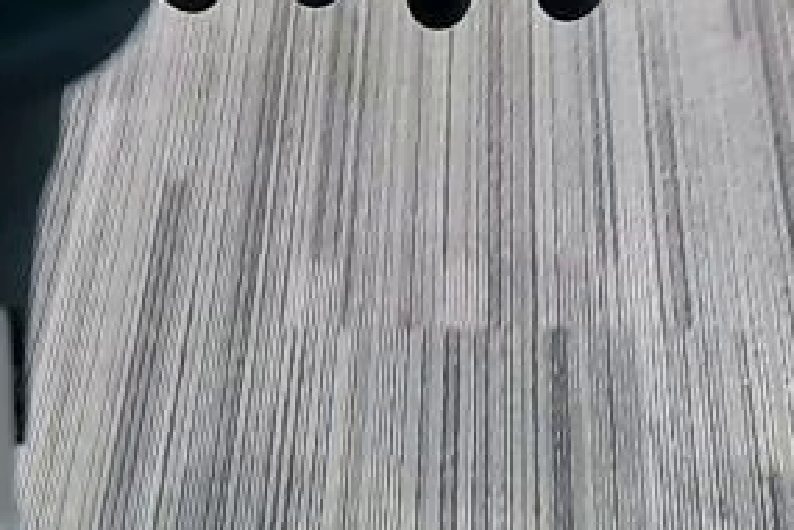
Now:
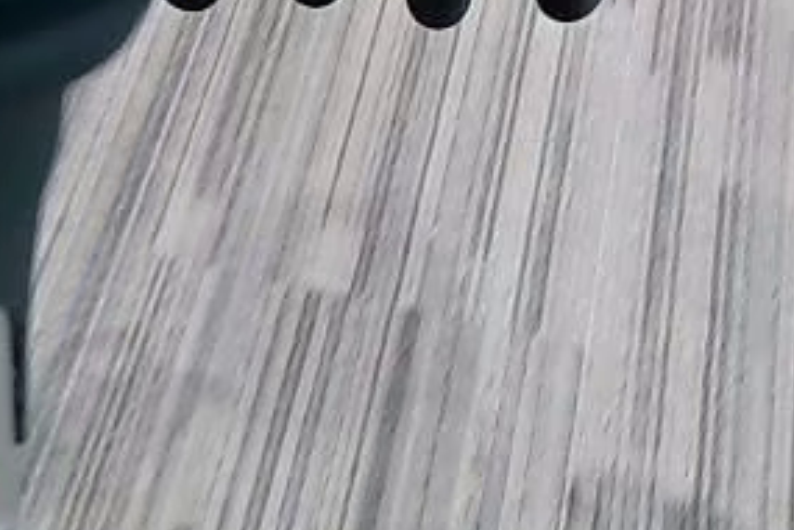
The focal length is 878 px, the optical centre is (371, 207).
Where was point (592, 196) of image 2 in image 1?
[709, 178]
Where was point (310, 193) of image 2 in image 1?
[424, 235]
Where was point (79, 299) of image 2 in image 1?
[224, 388]
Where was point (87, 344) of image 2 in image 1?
[242, 430]
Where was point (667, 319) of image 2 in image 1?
out of view
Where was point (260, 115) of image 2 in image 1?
[354, 172]
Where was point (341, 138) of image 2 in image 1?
[439, 176]
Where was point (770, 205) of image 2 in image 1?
out of view
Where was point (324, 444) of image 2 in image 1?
[499, 487]
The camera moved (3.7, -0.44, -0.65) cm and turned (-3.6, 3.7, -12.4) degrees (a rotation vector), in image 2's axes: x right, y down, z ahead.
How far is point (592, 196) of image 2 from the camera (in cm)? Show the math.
Match in image 1: (709, 178)
Lens distortion: small
Corrected for the turn = (709, 178) rotated by (3.6, -3.7, 12.4) degrees = (650, 190)
Shift in x = 650 − 592 = 58 px
Pixels from centre = 650 − 371 = 279 px
Depth = (focal length × move right − pixels from centre × move ahead) / shift = (878 × 3.7 − 279 × (-0.65)) / 58 = (3248.6 − (-181.35)) / 58 = 3429.95 / 58 = 59.1 cm
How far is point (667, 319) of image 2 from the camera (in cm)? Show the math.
Match in image 1: out of view, so can't triangulate
Estimated depth ≈ 55.5 cm
